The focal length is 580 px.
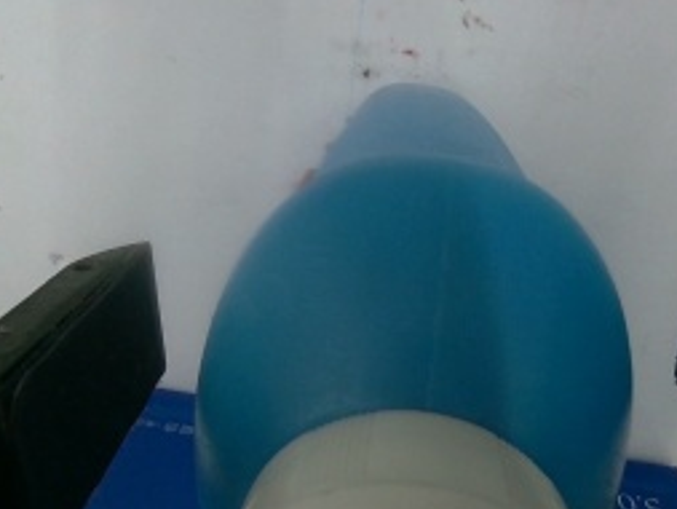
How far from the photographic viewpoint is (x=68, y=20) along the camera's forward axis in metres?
0.21

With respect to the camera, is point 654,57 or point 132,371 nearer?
point 132,371

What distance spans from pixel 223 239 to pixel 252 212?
17mm

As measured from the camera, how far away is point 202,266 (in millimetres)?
239

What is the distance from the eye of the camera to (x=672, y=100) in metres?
0.21

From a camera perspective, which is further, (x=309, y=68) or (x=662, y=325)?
(x=662, y=325)

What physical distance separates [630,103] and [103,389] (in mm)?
207

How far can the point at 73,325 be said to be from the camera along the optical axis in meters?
0.07

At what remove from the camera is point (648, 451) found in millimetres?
255

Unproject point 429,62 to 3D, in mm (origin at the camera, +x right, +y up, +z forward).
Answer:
(34, 71, 210)

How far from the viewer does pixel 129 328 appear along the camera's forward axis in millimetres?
88

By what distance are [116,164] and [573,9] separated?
181mm

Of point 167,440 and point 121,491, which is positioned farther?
point 167,440

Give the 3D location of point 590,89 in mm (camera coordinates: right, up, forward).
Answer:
(94, 61, 211)

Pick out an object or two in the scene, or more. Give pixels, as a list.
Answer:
- blue bottle (413,325)

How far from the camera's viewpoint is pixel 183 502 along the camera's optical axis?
0.20 m

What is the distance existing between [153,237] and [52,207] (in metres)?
0.04

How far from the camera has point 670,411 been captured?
0.816 feet
